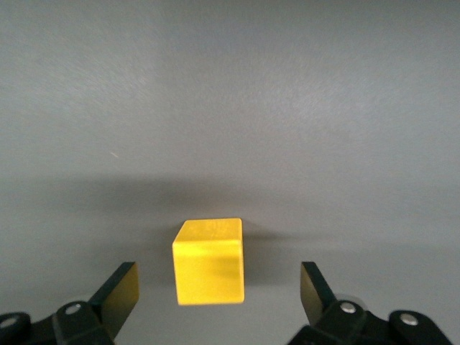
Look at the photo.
the small yellow block at column 206, row 244 how wide
In m, please. Return JSON. -> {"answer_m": 0.046}
What's the depth to the small yellow block at column 206, row 244 (m)? Return JSON. -> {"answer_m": 0.184}
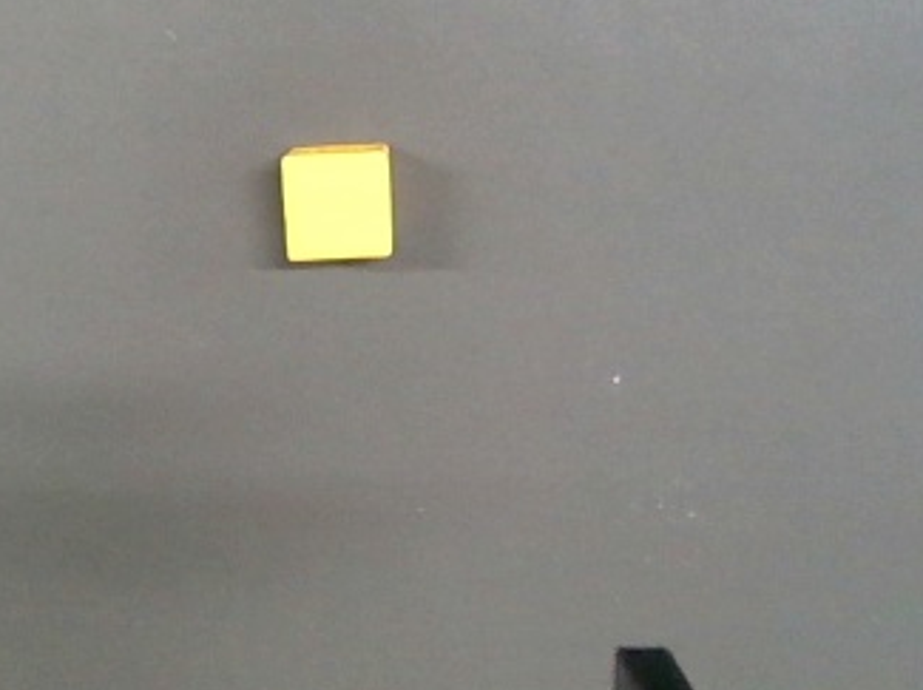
What's the depth to the small yellow block at column 339, row 183 (m)? Return JSON. -> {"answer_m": 0.508}
